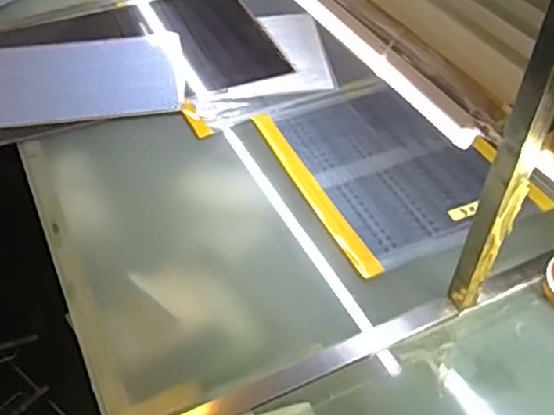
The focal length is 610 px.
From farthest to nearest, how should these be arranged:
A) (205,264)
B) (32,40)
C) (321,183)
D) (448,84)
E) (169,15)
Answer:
(169,15), (32,40), (321,183), (205,264), (448,84)

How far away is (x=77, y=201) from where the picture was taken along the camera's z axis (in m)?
1.044

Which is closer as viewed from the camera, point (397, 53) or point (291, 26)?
point (397, 53)

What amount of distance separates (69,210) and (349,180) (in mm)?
485

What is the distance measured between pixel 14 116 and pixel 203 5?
28.72 inches

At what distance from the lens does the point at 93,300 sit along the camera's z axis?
35.48 inches

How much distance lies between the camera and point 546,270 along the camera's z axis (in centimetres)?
88.0

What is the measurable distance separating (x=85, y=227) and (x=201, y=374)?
33.1 centimetres

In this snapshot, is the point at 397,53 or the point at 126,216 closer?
the point at 397,53

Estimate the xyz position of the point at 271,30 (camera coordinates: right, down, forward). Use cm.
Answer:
(-1.4, -40.4, 139.3)

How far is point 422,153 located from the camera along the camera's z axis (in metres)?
1.122

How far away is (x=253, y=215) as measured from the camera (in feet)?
3.444

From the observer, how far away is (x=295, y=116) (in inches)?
46.88

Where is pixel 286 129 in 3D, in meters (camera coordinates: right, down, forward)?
(0.018, -0.149, 1.166)

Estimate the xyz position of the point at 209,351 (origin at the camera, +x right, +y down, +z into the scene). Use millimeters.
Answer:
(-97, 206, 877)

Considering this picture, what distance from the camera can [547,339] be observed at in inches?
37.08

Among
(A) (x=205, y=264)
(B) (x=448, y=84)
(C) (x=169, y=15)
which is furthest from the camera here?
(C) (x=169, y=15)

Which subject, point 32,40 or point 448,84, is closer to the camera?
point 448,84

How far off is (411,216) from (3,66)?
2.967ft

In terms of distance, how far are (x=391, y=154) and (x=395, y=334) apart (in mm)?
370

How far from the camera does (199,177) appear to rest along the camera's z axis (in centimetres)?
109.4

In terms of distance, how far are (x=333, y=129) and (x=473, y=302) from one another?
42.7 cm

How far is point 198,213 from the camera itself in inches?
41.31
